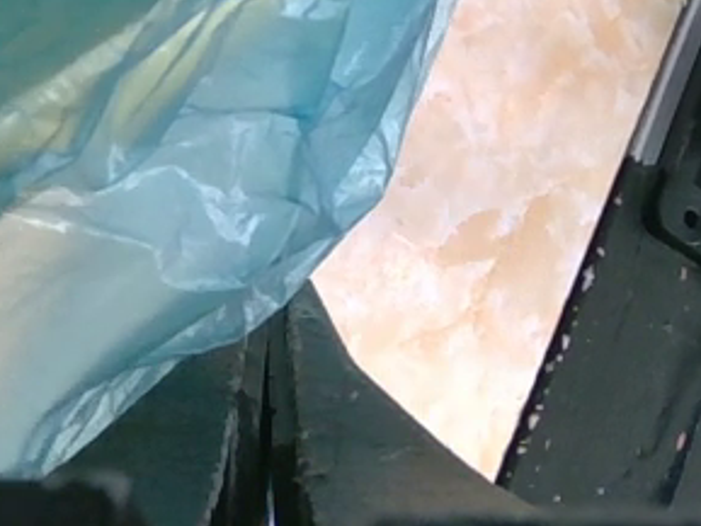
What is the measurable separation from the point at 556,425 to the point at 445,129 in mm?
107

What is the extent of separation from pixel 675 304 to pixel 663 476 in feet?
0.199

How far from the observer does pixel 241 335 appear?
0.120 metres

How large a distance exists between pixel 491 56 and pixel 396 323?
0.101 m

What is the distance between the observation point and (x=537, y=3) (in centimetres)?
37.8

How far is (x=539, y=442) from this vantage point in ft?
1.195

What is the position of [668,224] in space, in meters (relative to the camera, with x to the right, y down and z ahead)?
(0.113, -0.015, 0.385)

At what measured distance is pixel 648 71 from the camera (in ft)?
1.304

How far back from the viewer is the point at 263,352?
0.115 metres

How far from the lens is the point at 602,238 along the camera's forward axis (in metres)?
0.382

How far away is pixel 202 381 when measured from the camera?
0.104 meters

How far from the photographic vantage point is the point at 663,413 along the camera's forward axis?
1.262ft

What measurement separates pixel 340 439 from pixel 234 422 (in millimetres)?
10

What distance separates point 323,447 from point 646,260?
32.0cm

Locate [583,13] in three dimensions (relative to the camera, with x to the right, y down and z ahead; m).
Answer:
(0.085, -0.092, 0.386)

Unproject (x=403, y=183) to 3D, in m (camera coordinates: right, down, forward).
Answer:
(0.017, -0.027, 0.350)

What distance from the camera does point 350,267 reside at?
0.339m
